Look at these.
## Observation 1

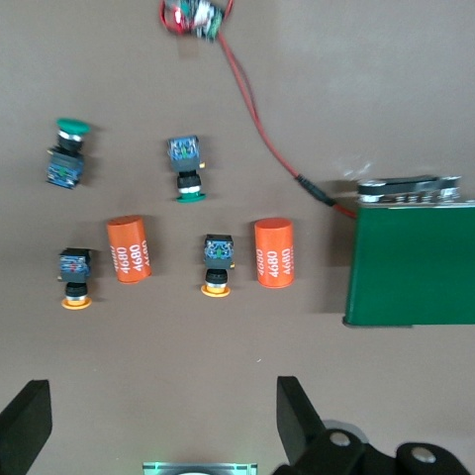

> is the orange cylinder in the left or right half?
left
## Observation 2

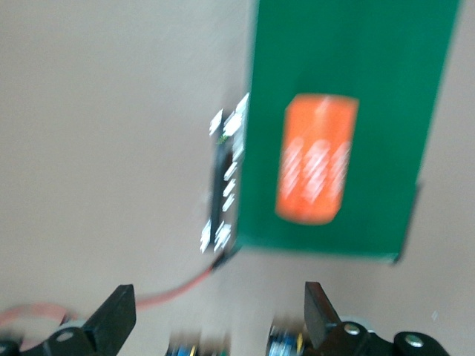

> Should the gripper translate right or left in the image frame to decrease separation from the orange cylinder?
right
